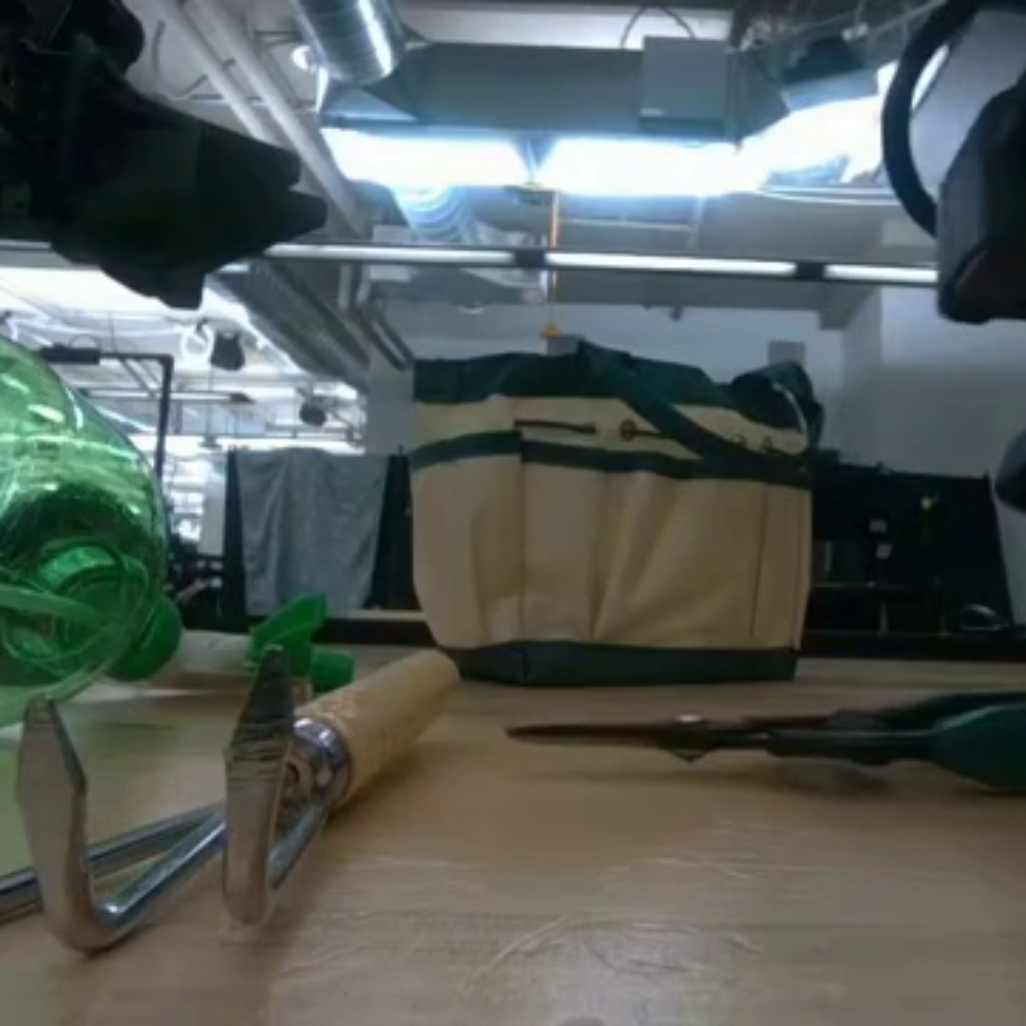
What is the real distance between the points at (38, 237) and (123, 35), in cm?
9.8
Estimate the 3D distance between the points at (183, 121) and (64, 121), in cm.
3.9
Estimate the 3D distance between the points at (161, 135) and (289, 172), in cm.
4.5
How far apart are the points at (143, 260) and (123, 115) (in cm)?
8.6
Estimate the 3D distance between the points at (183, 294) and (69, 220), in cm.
6.0
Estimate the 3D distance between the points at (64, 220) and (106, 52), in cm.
7.5
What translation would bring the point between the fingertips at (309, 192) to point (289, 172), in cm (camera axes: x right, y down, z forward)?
0.0, 0.0, -2.3
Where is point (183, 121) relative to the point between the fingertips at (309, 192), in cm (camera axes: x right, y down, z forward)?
-3.4, -1.4, -3.5
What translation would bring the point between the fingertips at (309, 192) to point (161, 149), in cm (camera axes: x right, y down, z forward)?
-4.3, -0.4, -3.4
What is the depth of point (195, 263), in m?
0.397
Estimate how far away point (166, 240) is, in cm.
39.6
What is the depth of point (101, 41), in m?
0.380
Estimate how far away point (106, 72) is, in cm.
33.0
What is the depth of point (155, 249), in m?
0.399
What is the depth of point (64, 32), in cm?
36.0
